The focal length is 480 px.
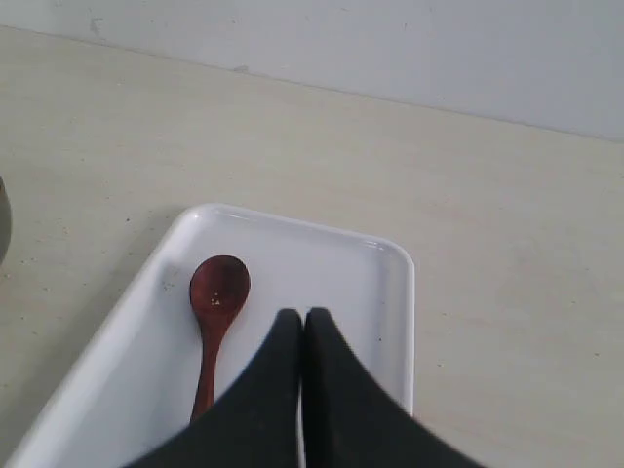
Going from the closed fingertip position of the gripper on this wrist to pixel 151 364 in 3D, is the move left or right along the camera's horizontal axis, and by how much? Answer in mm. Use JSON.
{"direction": "left", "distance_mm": 98}

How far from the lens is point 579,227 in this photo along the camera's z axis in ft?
1.562

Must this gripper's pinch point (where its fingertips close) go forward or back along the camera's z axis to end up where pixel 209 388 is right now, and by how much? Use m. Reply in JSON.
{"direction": "forward", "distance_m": 0.166}

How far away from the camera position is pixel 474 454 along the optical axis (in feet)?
0.920

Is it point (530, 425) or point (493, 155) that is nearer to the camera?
point (530, 425)

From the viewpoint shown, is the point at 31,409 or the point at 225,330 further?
the point at 225,330

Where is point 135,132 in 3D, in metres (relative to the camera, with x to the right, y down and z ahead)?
(-0.189, -0.087, 0.521)

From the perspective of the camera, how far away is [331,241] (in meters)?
0.414

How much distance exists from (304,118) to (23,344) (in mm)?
394

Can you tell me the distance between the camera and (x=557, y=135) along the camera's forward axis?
638 millimetres

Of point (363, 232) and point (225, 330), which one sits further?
point (363, 232)

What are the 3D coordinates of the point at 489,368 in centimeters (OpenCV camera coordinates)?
(12.2, 10.6, 33.0)

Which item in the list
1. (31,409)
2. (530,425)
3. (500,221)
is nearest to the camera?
(31,409)

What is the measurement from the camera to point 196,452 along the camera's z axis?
6.0 cm

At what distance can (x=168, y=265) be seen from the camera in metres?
0.364

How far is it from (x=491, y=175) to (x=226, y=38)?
38.5 centimetres

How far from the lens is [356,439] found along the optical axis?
6.5 centimetres

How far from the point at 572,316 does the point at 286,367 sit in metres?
0.363

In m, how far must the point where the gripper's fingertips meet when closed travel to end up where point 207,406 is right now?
0.187

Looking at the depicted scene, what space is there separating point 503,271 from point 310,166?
0.706 ft

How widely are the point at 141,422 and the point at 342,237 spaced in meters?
0.213

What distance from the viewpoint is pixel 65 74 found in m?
0.611

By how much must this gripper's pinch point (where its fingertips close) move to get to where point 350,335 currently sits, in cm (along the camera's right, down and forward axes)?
(2.8, 5.4, 21.5)

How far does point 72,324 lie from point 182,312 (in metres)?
0.069

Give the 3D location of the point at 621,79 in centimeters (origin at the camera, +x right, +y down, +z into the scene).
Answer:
(38.1, -16.3, 59.4)

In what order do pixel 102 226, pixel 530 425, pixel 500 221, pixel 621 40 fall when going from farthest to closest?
pixel 621 40 → pixel 500 221 → pixel 102 226 → pixel 530 425

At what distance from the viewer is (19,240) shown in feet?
1.224
